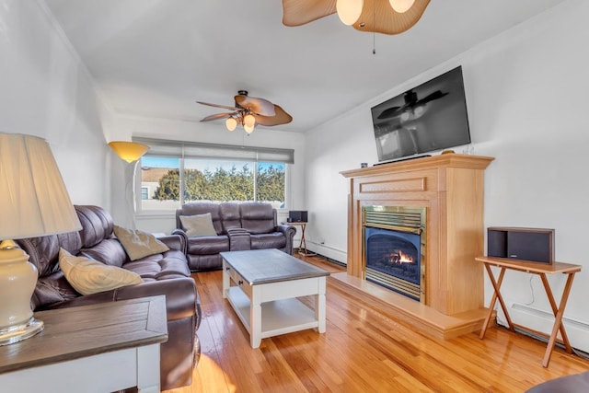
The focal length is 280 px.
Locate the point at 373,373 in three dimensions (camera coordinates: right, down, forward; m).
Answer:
(0.49, 1.10, 1.77)

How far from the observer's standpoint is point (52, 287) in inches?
55.6

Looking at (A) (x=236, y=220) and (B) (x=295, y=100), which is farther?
(A) (x=236, y=220)

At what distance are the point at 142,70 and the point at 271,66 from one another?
4.55ft

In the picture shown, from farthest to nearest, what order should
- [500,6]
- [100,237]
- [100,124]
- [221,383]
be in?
1. [100,124]
2. [100,237]
3. [500,6]
4. [221,383]

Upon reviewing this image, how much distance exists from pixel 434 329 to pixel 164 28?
3202 millimetres

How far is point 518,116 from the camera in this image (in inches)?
90.4

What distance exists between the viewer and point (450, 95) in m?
2.63

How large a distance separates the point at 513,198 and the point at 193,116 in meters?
4.42

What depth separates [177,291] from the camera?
5.07ft

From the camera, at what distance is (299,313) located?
247 cm

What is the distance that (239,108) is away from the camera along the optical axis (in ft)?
10.3

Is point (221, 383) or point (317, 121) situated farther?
point (317, 121)

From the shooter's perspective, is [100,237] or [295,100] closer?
[100,237]

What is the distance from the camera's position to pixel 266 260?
2699mm

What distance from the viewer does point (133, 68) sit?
297 cm

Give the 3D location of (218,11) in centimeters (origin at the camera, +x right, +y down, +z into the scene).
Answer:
(-55, -135, 207)

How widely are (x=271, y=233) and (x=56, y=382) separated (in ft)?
13.7

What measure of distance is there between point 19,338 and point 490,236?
2765mm

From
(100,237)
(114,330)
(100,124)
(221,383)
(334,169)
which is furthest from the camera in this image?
(334,169)

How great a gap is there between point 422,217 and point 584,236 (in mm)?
1068

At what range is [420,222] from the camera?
2.71 m

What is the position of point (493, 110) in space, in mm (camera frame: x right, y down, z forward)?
(1733, -744, 2471)
